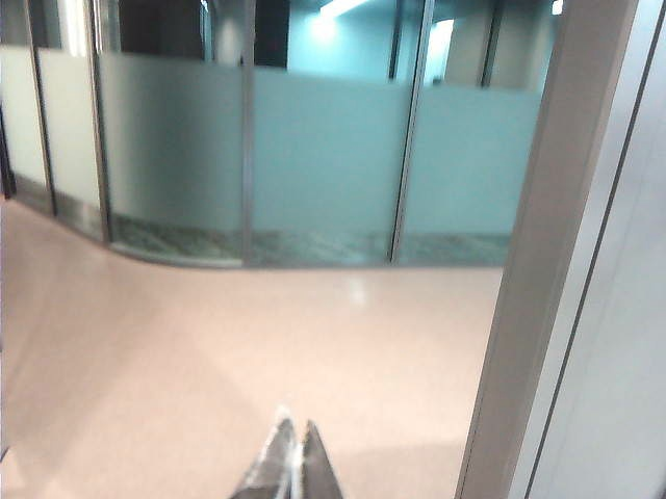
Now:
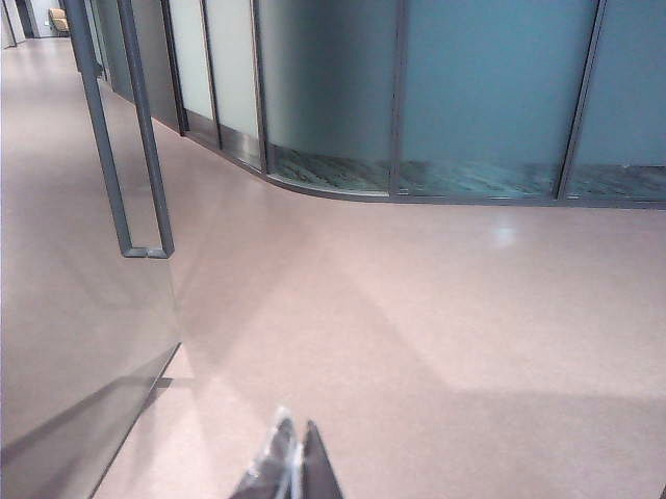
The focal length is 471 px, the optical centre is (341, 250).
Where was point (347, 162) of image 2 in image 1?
[198, 231]
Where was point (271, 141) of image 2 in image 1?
[114, 210]
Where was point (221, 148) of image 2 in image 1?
[55, 214]
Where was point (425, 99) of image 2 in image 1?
[272, 174]
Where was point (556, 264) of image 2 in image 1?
[392, 323]
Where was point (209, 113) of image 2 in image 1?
[42, 178]
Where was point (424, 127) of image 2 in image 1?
[272, 199]
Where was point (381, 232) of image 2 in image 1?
[234, 301]
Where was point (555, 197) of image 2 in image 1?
[389, 259]
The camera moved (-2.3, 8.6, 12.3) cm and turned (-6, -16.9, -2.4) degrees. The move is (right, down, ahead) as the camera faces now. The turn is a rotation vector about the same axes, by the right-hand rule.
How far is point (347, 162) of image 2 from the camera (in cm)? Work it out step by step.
In image 1: (198, 231)
Lens distortion: small
Corrected for the turn = (198, 231) rotated by (6, 16.9, 2.4) degrees = (342, 180)
Parallax in y = 180 − 162 = 18 px
Pixels from centre = 180 − 250 = -70 px
Depth = (focal length × move down − pixels from centre × move ahead) ÷ parallax = (471 × 8.6 − (-70) × 12.3) ÷ 18 = (4050.6 − (-861)) ÷ 18 = 4911.6 ÷ 18 = 272.9 cm
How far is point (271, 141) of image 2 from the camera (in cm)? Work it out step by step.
In image 1: (114, 210)
Lens distortion: small
Corrected for the turn = (114, 210) rotated by (6, 16.9, 2.4) degrees = (269, 159)
Parallax in y = 159 − 141 = 18 px
Pixels from centre = 159 − 250 = -91 px
Depth = (focal length × move down − pixels from centre × move ahead) ÷ parallax = (471 × 8.6 − (-91) × 12.3) ÷ 18 = (4050.6 − (-1119.3)) ÷ 18 = 5169.9 ÷ 18 = 287.2 cm
